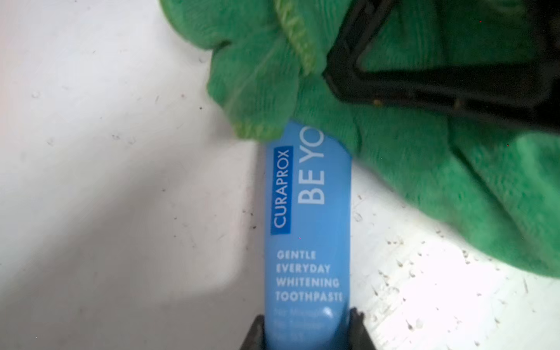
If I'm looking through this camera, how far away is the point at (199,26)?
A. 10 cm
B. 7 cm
A
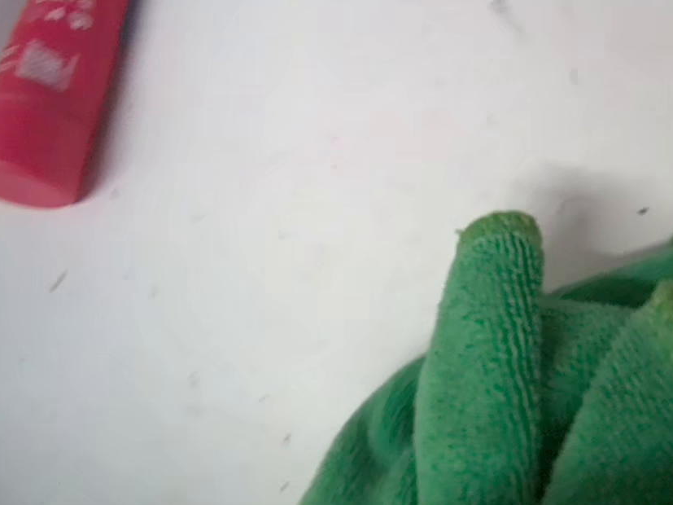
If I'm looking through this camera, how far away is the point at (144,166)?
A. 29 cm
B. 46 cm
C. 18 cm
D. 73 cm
C
